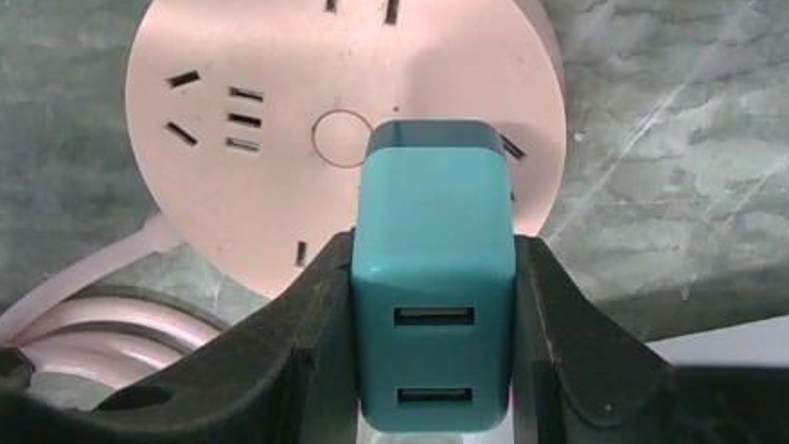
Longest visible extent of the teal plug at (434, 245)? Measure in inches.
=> Around 2.1 in
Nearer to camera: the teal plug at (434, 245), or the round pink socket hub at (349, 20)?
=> The teal plug
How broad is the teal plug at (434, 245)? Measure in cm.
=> Around 2.5 cm
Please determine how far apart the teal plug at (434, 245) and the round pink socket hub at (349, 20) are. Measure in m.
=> Around 0.064 m
